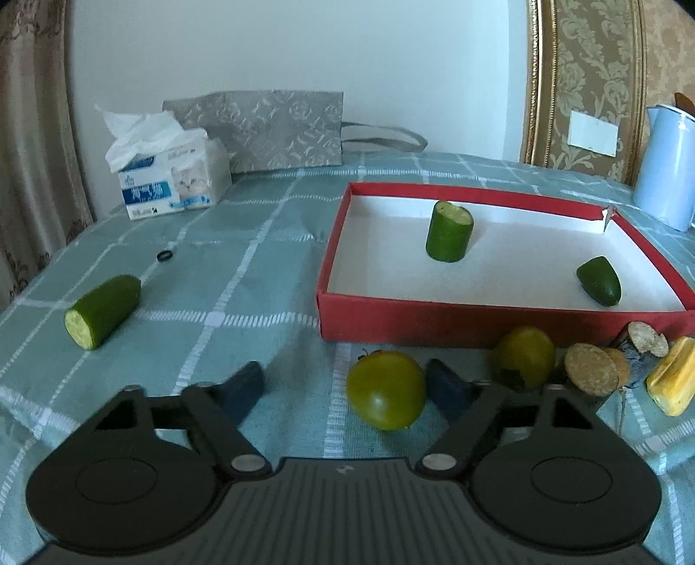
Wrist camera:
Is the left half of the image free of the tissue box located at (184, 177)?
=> no
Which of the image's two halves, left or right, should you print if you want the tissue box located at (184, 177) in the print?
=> left
